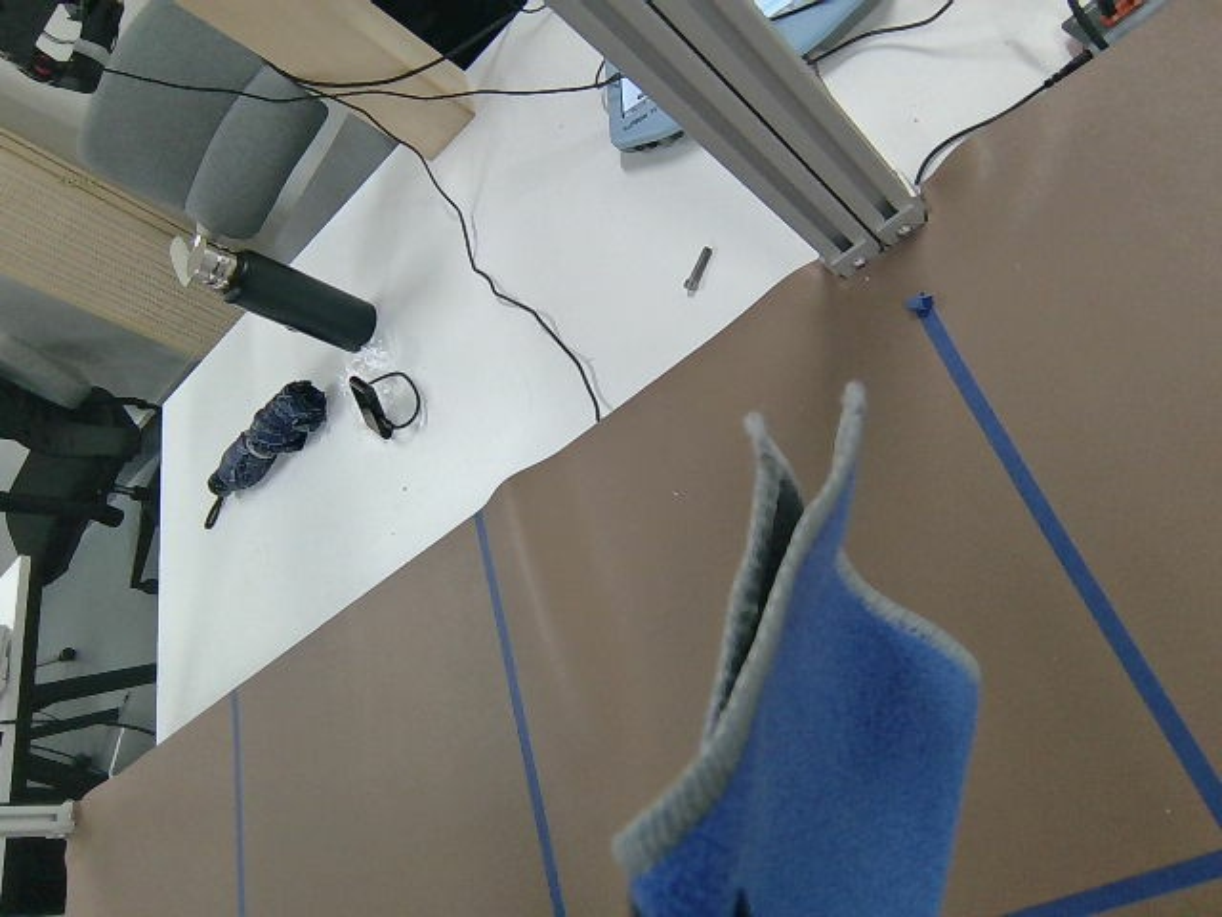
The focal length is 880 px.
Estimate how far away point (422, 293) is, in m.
1.100
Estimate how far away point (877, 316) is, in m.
0.561
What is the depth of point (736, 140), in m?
0.465
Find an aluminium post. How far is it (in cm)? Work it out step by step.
Position in the image: (762, 115)
Opposite edges: (703, 146), (793, 48)
Size in pixels = sqrt((793 - 703)**2 + (146 - 48)**2) = 133 px
Actual size ~ 6.4 cm
Distance = focal length * actual size / size in pixels = 880 * 6.4 / 133 = 42.3 cm
